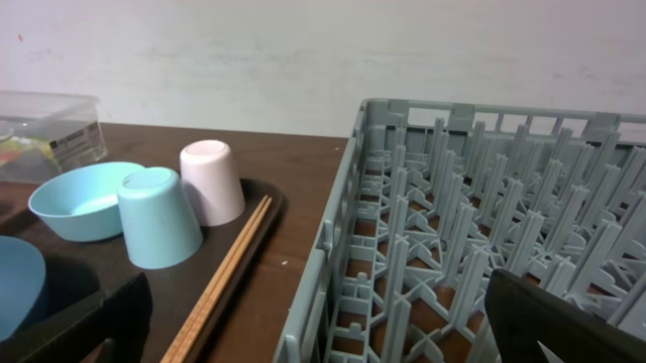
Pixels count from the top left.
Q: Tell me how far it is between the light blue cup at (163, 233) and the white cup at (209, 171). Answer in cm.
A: Just about 8.1 centimetres.
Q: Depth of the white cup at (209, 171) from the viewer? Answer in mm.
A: I'd estimate 357 millimetres.
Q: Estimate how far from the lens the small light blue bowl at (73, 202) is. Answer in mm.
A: Around 404 millimetres.
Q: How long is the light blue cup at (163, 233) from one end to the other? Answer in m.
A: About 0.100 metres.
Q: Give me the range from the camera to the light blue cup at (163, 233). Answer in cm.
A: It's 31.2 centimetres away.
